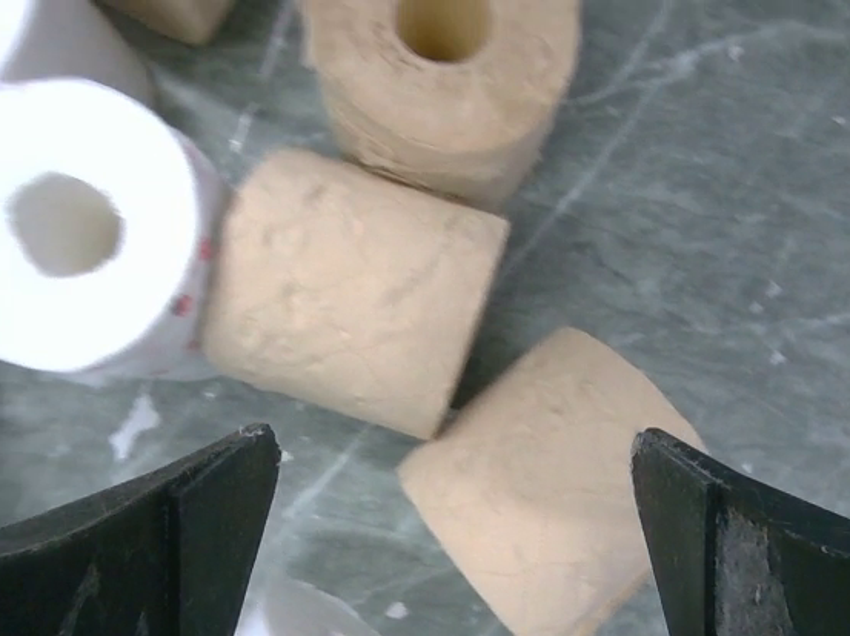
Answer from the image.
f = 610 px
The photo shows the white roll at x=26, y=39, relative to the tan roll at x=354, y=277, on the left.
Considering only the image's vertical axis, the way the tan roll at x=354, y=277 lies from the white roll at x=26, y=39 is down.
